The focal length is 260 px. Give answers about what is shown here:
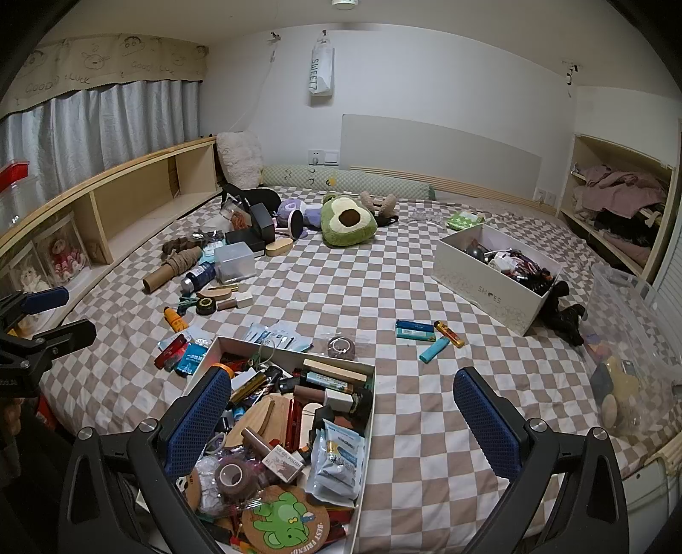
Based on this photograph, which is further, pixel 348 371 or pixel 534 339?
pixel 534 339

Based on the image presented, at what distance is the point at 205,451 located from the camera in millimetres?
262

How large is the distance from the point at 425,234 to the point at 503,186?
2.617 ft

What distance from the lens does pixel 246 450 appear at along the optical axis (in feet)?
0.86

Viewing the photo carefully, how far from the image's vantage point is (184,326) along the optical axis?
47.4 cm

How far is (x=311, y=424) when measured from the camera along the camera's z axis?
0.32 m

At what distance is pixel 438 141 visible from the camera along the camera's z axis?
45.37 inches

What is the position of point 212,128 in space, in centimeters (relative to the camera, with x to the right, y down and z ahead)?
(-79.9, -100.7, 122.9)

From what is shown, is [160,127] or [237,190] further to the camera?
[160,127]

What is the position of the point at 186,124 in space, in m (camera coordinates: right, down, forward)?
(-0.900, -0.969, 1.078)

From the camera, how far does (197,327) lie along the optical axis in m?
0.48

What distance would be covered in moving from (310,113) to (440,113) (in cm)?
68.3

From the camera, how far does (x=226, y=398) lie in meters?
0.10

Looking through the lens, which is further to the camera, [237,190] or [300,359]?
[237,190]

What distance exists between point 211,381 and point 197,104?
5.706 feet

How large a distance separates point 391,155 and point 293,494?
4.693 ft

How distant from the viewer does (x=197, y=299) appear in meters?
0.55

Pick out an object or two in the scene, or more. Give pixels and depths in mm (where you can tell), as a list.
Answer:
- tape roll (341, 345): 448 mm
- orange tube (176, 318): 478 mm
- clear bin (631, 340)
- white box (369, 410): 336 mm
